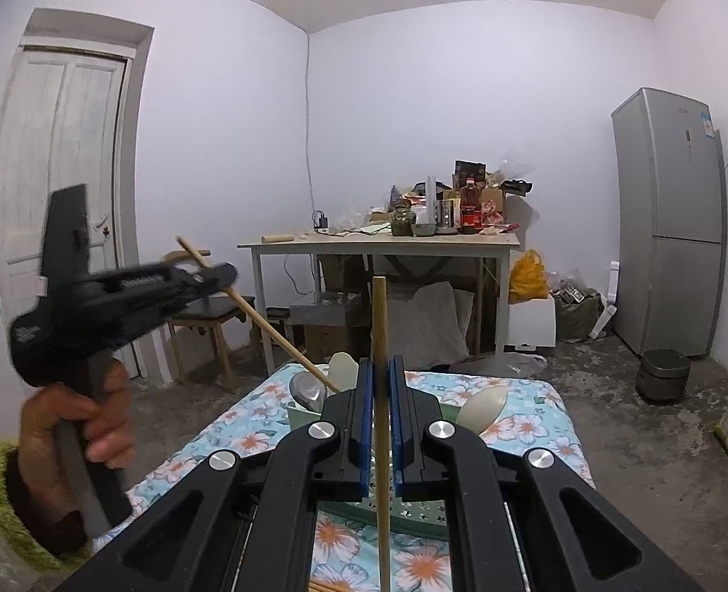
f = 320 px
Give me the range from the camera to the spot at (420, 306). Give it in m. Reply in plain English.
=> In camera coordinates, the spot at (420, 306) has a depth of 1.650 metres.
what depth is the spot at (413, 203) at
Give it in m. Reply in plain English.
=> The estimated depth of the spot at (413, 203) from the camera is 1.920 metres.
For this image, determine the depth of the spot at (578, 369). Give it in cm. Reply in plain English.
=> From the viewpoint of this photo, the spot at (578, 369) is 145.6 centimetres away.
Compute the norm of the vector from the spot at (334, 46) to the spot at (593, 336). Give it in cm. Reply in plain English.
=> A straight line from the spot at (334, 46) to the spot at (593, 336) would be 322.6 centimetres long.
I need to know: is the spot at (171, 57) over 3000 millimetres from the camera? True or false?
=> False
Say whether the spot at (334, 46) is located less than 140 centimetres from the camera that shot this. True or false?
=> False
